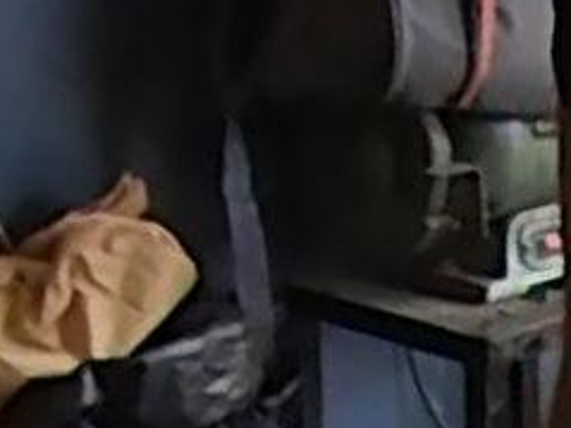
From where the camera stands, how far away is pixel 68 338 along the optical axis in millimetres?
1245

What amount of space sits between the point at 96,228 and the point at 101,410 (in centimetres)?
14.3

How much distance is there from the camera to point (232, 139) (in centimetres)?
132.5

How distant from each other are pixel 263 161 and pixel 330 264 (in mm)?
98

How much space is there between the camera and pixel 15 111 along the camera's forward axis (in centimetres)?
141.5

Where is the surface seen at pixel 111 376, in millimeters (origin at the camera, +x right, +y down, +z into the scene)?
(-124, 116, 1194)

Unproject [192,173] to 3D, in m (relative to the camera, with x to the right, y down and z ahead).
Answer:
(-0.074, -0.032, 1.324)

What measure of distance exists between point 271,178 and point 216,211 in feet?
0.168

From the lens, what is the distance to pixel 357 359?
1506mm

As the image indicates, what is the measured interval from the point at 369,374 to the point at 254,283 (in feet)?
0.802

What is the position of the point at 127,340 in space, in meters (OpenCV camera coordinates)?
(-0.117, 0.094, 1.247)

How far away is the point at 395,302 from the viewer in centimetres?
133.3

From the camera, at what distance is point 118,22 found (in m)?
1.305

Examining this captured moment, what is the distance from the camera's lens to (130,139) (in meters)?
1.313

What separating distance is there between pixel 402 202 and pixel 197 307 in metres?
0.184

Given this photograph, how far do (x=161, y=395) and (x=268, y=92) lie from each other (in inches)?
10.55

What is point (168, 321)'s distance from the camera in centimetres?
128.3

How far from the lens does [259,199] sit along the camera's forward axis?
51.82 inches
